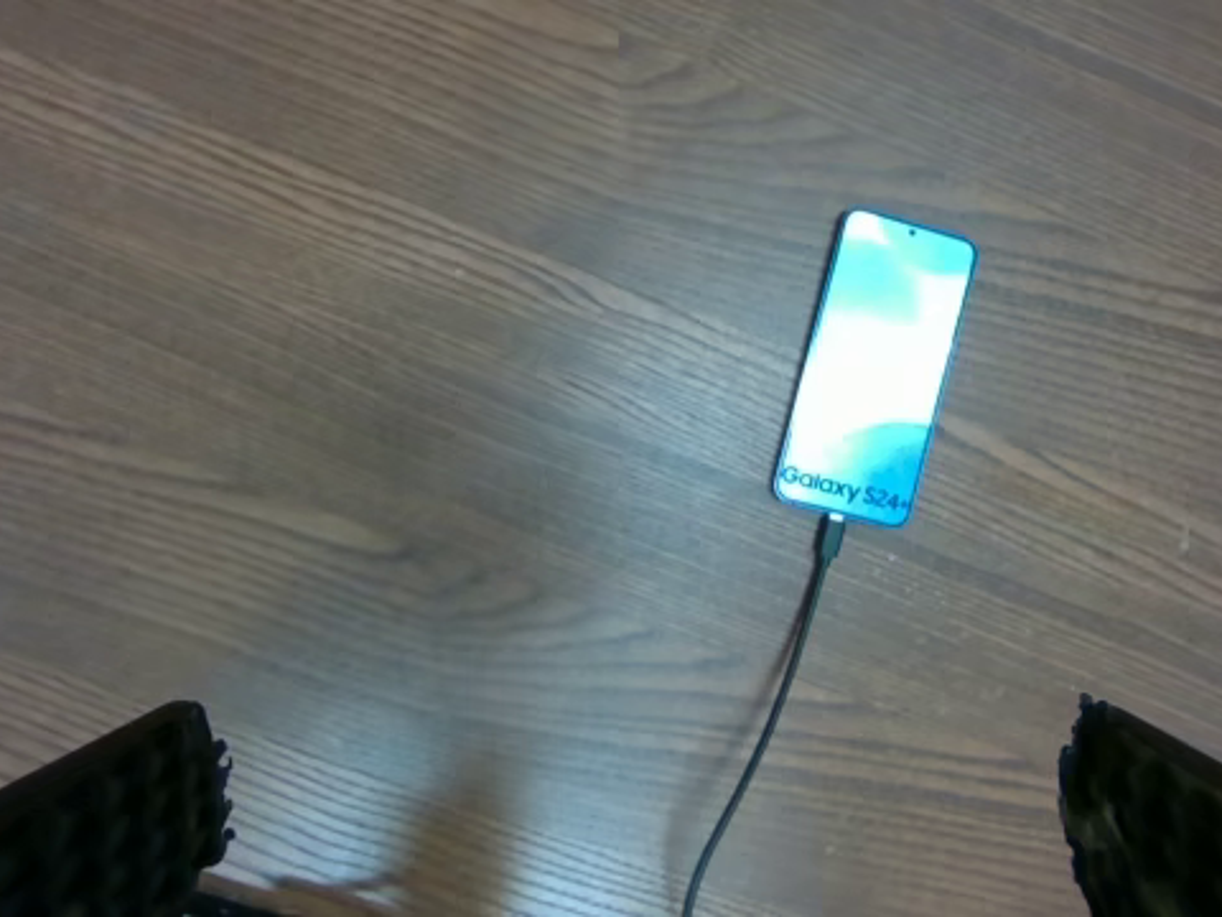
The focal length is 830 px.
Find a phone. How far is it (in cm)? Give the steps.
Location: (905, 266)
Opposite edges: (838, 513), (912, 224)
Apparent size = sqrt((912 - 838)^2 + (513 - 224)^2) = 298 px
Actual size: about 15.5 cm
Depth = focal length * actual size / apparent size = 830 * 15.5 / 298 = 43.2 cm
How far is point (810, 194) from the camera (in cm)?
43.4
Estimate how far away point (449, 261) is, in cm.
41.9
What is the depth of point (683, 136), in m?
0.427
